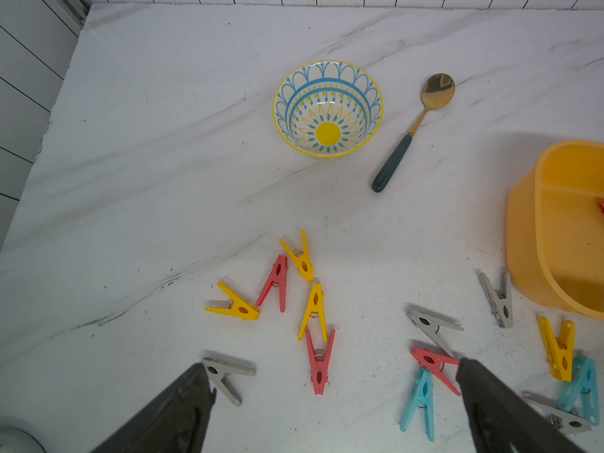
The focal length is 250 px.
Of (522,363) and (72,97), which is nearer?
(522,363)

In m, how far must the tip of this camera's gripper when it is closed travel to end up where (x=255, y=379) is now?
0.196

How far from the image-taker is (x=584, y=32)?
33.7 centimetres

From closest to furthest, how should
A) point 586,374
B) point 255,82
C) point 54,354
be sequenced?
1. point 586,374
2. point 54,354
3. point 255,82

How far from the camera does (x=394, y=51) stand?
35.2 cm

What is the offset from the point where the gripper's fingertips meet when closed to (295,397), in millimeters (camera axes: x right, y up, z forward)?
(-15, -106, 156)

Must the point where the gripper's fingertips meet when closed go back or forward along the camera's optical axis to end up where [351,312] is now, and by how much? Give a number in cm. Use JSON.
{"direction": "forward", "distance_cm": 17.2}

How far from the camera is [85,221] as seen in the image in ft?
1.051

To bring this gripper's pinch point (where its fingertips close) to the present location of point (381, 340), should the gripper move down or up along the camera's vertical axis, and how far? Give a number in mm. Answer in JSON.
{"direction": "down", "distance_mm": 60}

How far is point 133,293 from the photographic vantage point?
0.292m

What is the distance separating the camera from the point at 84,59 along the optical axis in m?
0.389

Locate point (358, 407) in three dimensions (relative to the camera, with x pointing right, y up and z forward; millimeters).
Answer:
(56, -165, 243)

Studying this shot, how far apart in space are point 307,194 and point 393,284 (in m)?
0.137

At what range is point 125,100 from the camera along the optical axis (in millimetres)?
364

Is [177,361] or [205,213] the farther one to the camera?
[205,213]

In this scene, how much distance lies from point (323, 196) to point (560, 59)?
391 millimetres

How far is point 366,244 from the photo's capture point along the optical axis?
0.284 meters

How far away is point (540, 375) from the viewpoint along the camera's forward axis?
234 millimetres

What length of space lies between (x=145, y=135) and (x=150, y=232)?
0.406ft

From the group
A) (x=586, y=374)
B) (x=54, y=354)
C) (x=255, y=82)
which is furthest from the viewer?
(x=255, y=82)

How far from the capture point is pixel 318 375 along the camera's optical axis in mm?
250

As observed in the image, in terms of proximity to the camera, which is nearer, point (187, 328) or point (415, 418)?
point (415, 418)

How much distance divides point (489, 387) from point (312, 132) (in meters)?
0.300

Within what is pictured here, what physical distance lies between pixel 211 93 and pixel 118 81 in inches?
5.15

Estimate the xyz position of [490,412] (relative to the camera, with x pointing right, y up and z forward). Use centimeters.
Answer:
(4.9, -4.5, 6.1)

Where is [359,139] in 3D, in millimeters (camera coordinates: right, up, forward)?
(69, 94, 290)

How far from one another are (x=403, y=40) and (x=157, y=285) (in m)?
0.441
